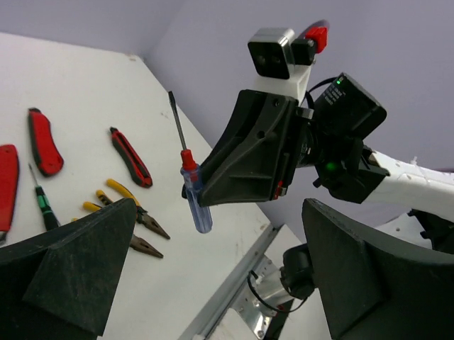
Question: Which side should I shove the red-handled cutter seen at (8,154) from, right or left, so it slides out of the frame across the closer side edge?
Answer: right

Question: Do you disagree or agree: the gripper isn't to the left of the red-handled cutter in the wrist camera image.
Answer: agree

